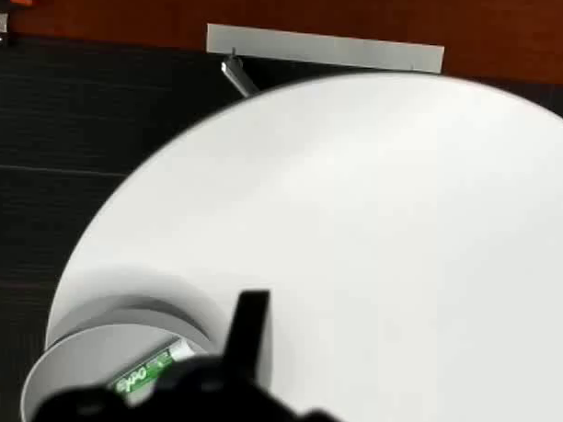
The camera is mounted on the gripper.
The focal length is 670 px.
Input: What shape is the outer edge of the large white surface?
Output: Its outer edge is curved, like part of a circle.
Input: Tell me which of pixel (261, 342) and the table @ (392, 201) is more distant from the lens.
Output: The table @ (392, 201) is the more distant one.
Input: How far back from pixel (291, 161) is pixel (37, 221) along the optical axis?
Output: It's 81.1 centimeters deeper.
Input: Estimate the real-world distance between the spot @ (72, 359) and the table @ (392, 201).
Output: Roughly 30.0 centimeters.
Input: how far is it pixel (40, 390) to pixel (14, 101)
Output: Roughly 84.3 centimeters.
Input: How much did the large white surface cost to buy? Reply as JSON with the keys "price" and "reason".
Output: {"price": null, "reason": "The photo doesn't show what it cost."}
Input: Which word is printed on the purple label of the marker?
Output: The marker's label is green, not purple, and the word printed on it is EXPO.
